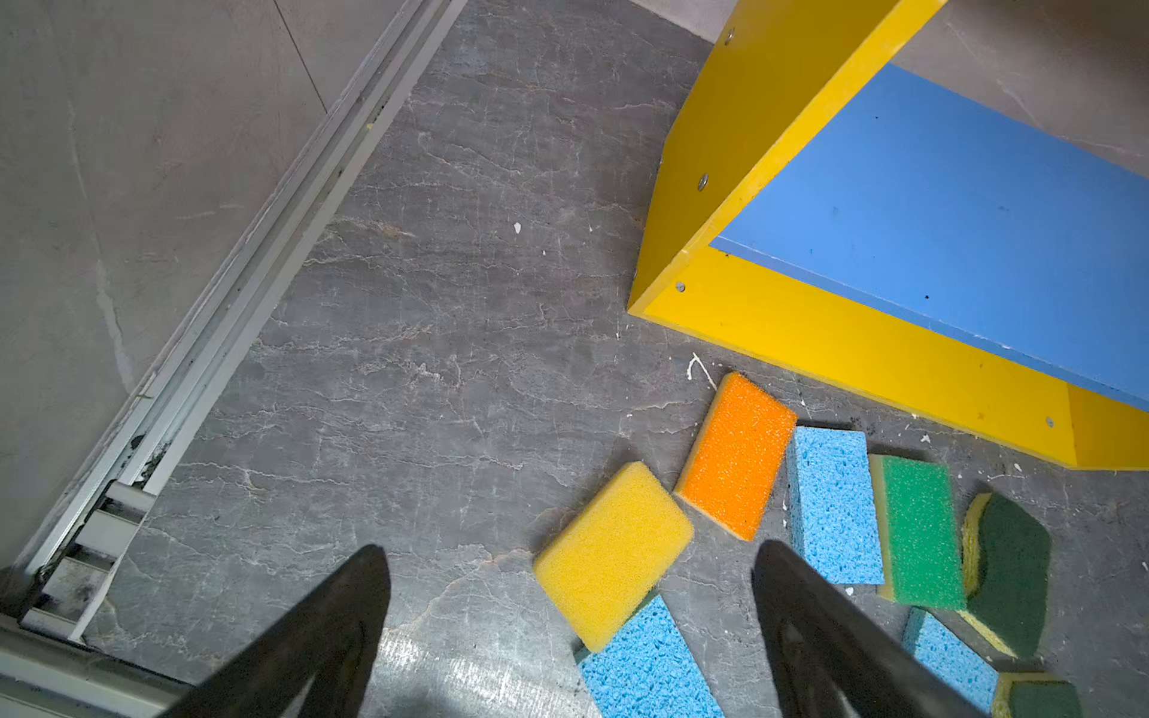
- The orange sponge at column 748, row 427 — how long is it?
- 114 mm or so.
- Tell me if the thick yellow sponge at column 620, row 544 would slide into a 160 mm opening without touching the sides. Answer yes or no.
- Yes
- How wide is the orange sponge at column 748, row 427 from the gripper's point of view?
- 75 mm
